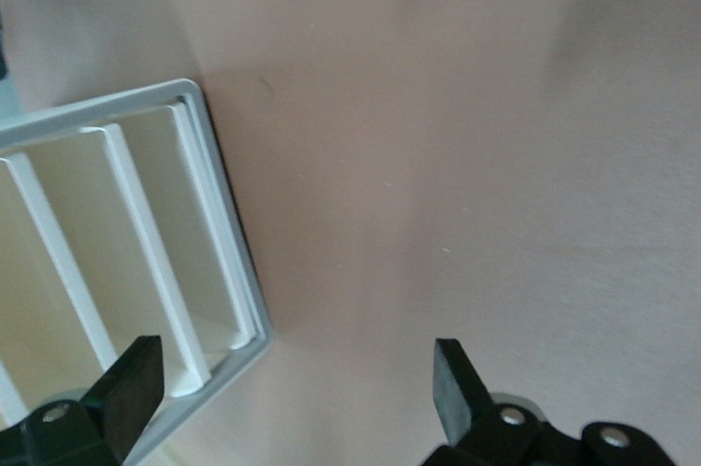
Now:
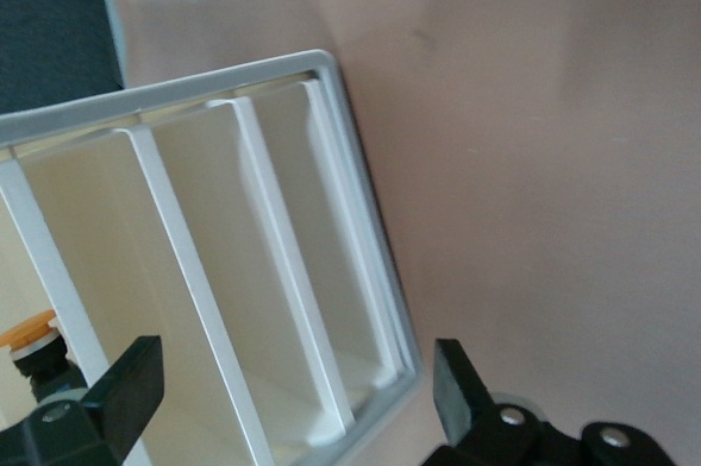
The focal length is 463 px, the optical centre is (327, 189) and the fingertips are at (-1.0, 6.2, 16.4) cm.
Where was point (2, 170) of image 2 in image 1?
out of view
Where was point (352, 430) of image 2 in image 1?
[209, 383]
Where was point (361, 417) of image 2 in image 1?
[217, 373]
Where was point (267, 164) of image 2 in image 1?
[135, 180]
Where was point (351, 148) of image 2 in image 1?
[212, 160]
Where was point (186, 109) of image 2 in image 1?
[60, 136]
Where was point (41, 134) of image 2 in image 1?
out of view
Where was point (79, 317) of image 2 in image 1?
out of view
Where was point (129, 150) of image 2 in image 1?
[7, 176]
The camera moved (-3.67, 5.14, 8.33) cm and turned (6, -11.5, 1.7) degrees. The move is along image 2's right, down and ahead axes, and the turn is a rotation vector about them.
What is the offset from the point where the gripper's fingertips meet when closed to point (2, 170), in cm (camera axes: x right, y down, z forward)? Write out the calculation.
Same point in image 1: out of view, so can't triangulate
Depth by eye ≈ 21.6 cm
Right of the camera = (x - centre x) · depth / focal length = (2 - 327) · 21.6 / 463 = -15.2 cm
Down from the camera = (y - centre y) · depth / focal length = (170 - 189) · 21.6 / 463 = -0.9 cm
From the fingertips = (right, down, depth) - fingertips = (-15.2, -0.9, 21.6) - (-1.0, 6.2, 16.4) = (-14.2, -7.1, 5.2) cm
Is that point where the fingertips would close? no
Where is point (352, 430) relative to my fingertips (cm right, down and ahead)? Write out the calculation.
Same point in image 1: (209, 383)
Lens distortion: small
Without the rotation = (209, 383) rotated by (-6, 11.5, -1.7) degrees = (308, 438)
Parallax in x = 308 - 352 = -44 px
Pixels from centre = 308 - 327 = -19 px
Depth = (focal length · move right - pixels from centre · move ahead) / parallax = (463 · (-3.67) - (-19) · 8.33) / (-44) = (-1699.21 - (-158.27)) / (-44) = -1540.94 / (-44) = 35.0 cm
Right of the camera ≈ 1.9 cm
Down from the camera ≈ 18.5 cm
From the fingertips = (right, down, depth) - fingertips = (1.9, 18.5, 35.0) - (-1.0, 6.2, 16.4) = (2.9, 12.3, 18.6) cm
Is that point where the fingertips would close? no
